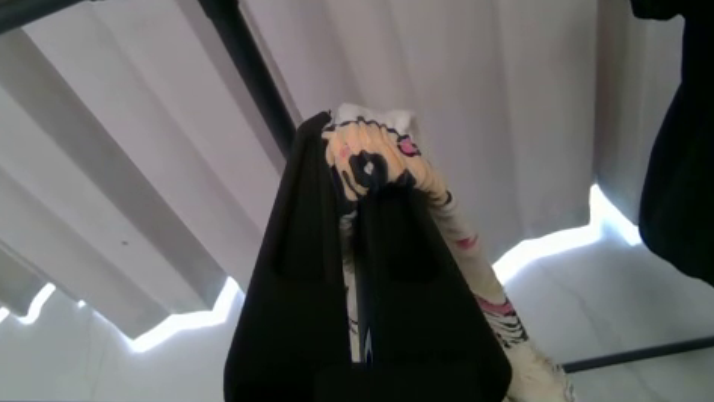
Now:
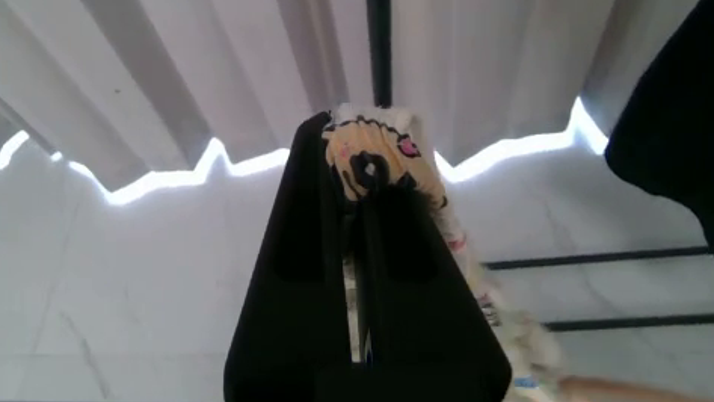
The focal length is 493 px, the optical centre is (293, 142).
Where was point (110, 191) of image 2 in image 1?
[132, 338]
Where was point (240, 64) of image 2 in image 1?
[237, 202]
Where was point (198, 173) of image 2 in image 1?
[218, 312]
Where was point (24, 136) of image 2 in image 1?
[51, 288]
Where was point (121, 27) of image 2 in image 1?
[120, 184]
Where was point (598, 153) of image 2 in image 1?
[632, 243]
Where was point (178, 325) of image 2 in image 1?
out of view
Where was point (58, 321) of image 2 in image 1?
out of view
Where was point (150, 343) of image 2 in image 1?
out of view
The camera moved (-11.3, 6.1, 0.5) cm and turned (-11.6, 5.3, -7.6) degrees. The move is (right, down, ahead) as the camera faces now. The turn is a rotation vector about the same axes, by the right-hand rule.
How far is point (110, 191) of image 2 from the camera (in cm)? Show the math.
Same point in image 1: (132, 338)
Lens distortion: small
Without the rotation = (132, 338) rotated by (11.6, -5.3, 7.6) degrees = (72, 210)
Parallax in x = 72 - 110 = -38 px
Pixels from centre = 72 - 293 = -221 px
Depth = (focal length × move right - pixels from centre × move ahead) / parallax = (493 × (-11.3) - (-221) × 0.5) / (-38) = (-5570.9 - (-110.5)) / (-38) = -5460.4 / (-38) = 143.7 cm
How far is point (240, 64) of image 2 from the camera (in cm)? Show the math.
Same point in image 1: (237, 202)
Lens distortion: small
Without the rotation = (237, 202) rotated by (11.6, -5.3, 7.6) degrees = (189, 91)
Parallax in x = 189 - 240 = -51 px
Pixels from centre = 189 - 293 = -104 px
Depth = (focal length × move right - pixels from centre × move ahead) / parallax = (493 × (-11.3) - (-104) × 0.5) / (-51) = (-5570.9 - (-52)) / (-51) = -5518.9 / (-51) = 108.2 cm
